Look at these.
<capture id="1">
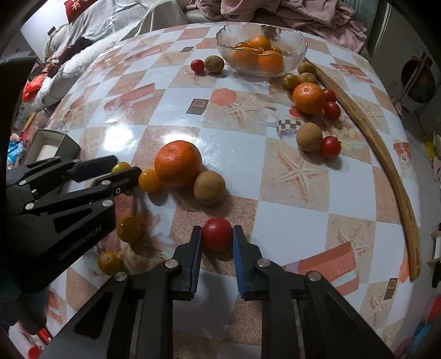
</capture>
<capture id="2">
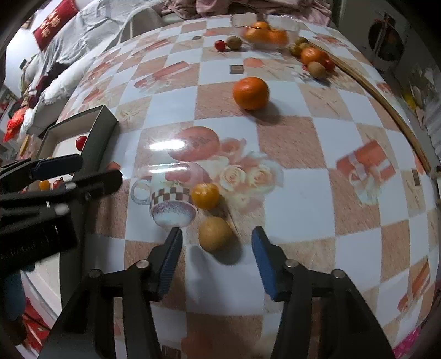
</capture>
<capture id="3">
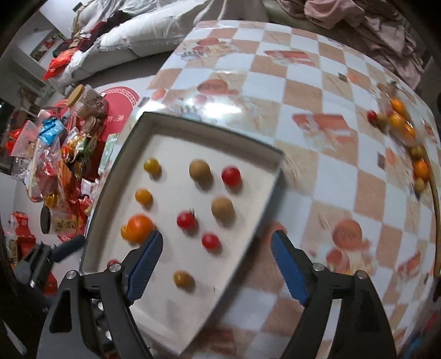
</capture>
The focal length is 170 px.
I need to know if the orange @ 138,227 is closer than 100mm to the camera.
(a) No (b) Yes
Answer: (a)
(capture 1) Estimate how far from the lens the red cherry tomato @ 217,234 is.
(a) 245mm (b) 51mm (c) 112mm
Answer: (c)
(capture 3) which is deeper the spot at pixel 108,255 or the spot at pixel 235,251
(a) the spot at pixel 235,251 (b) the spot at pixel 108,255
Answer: (b)
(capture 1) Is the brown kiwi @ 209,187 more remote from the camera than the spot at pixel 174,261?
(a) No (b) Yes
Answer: (b)
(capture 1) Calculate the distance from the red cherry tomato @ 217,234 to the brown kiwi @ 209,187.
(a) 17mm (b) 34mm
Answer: (b)
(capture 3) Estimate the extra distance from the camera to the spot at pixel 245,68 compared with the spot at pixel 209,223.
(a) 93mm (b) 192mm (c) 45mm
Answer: (c)
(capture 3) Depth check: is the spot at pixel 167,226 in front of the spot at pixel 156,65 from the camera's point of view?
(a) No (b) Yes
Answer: (b)
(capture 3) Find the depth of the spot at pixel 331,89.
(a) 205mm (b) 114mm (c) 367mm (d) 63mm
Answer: (a)
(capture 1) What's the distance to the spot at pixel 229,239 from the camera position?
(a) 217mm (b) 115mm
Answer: (b)
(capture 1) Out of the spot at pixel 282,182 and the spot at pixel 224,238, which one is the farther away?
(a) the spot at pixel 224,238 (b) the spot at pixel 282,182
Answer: (b)
